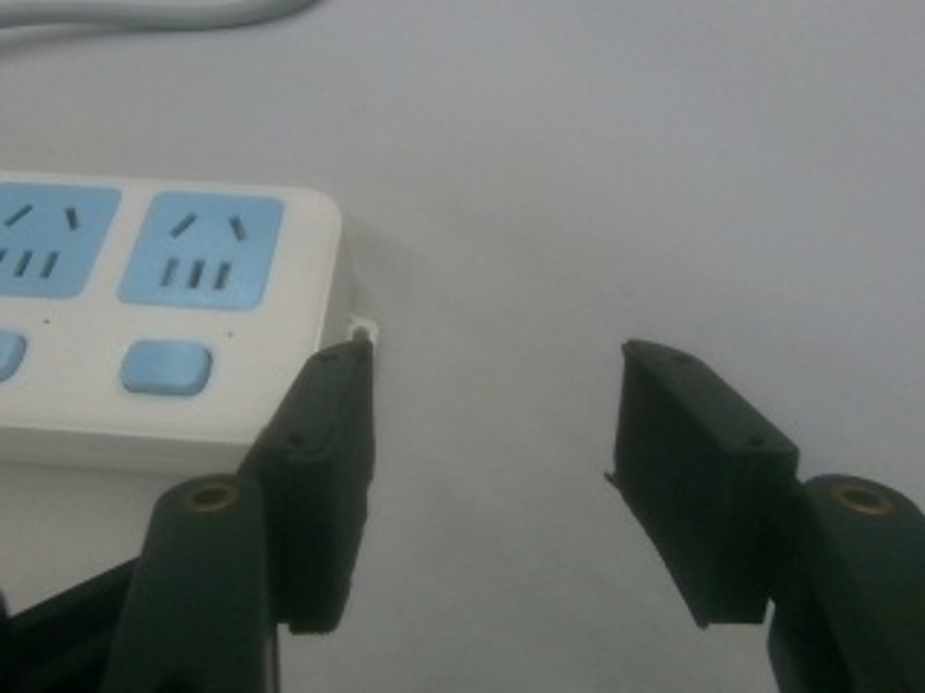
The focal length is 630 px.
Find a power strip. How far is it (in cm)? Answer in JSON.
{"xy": [82, 321], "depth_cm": 14.2}
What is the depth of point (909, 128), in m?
0.219
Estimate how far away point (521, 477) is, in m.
0.158
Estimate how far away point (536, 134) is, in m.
0.214
